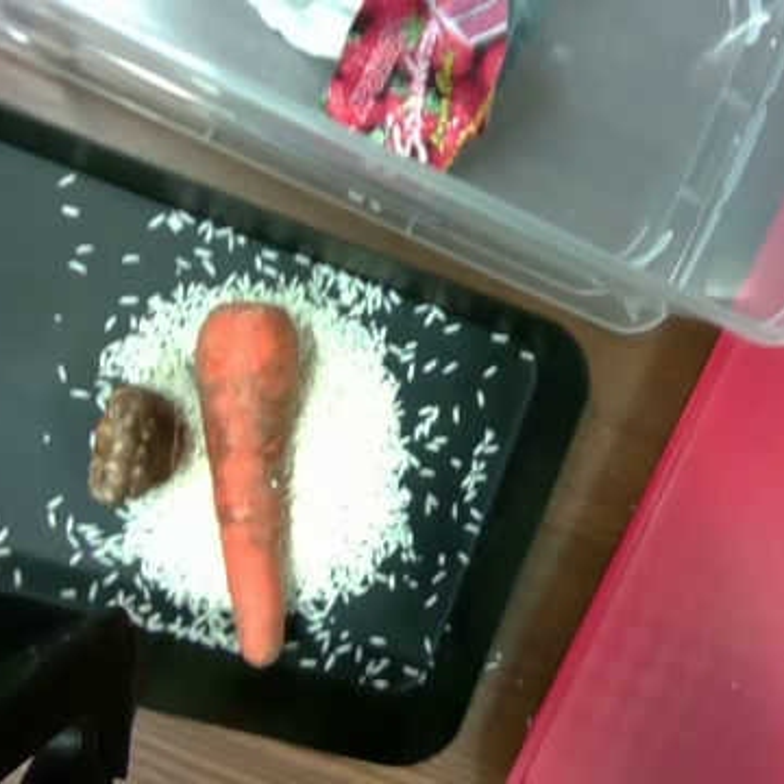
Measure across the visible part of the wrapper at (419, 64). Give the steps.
Real span ≈ 5.5 cm
Edges: (348, 36), (492, 93)
Apparent span = √((492 − 348)² + (93 − 36)²) = 155 px
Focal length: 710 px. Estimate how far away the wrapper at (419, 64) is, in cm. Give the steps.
Depth = focal length × real span / apparent span = 710 × 5.5 / 155 = 25.2 cm
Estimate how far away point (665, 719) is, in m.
0.339
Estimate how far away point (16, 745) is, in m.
0.071
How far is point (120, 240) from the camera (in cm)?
26.9
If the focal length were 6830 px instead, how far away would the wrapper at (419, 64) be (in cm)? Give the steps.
Depth = focal length × real span / apparent span = 6830 × 5.5 / 155 = 242.4 cm
